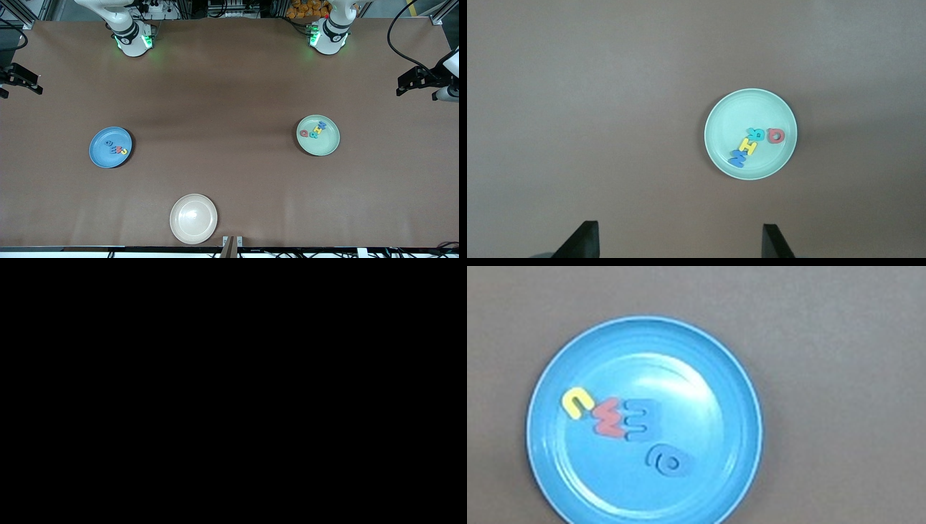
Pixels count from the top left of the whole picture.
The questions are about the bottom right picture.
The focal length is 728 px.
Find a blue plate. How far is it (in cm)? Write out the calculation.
Pixel: (651, 508)
Endpoints: (526, 433), (762, 433)
Span in pixels = 762 − 526 = 236 px
Physical span ≈ 19.8 cm
Depth = focal length × physical span ÷ span in pixels = 728 × 19.8 ÷ 236 = 61.1 cm
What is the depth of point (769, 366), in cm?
62.1
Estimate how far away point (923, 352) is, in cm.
61.6
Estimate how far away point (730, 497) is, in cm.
61.4
